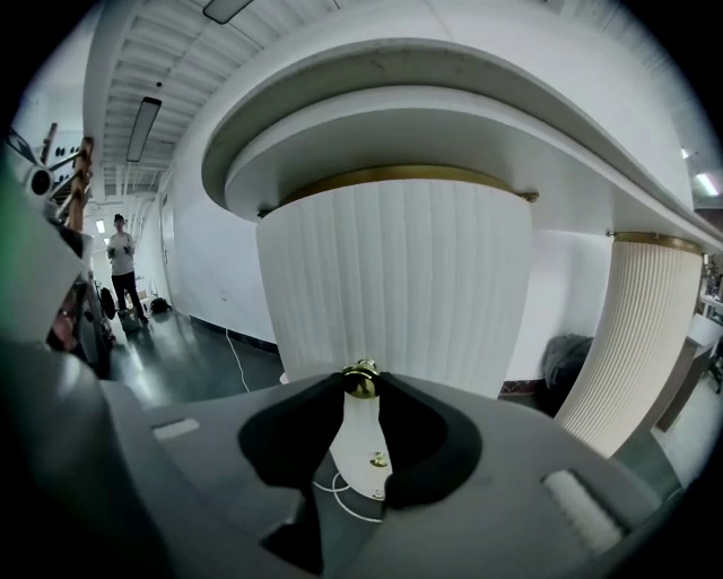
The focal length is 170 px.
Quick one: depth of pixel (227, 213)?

Close to 93.2 centimetres.

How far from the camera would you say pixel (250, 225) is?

Roughly 87.7 centimetres from the viewpoint.

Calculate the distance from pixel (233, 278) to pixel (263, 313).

Just about 36.7 centimetres.

